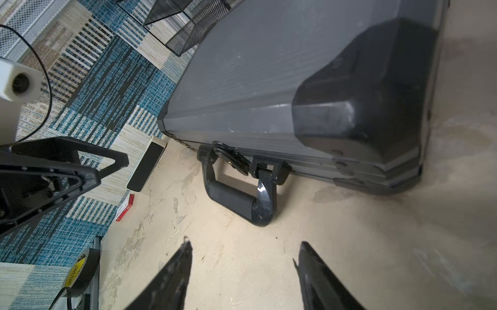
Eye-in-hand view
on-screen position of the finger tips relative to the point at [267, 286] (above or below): Above.
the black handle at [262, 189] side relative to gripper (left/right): Right.
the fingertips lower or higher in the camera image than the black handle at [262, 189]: Lower.
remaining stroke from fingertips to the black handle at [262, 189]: 8 cm.
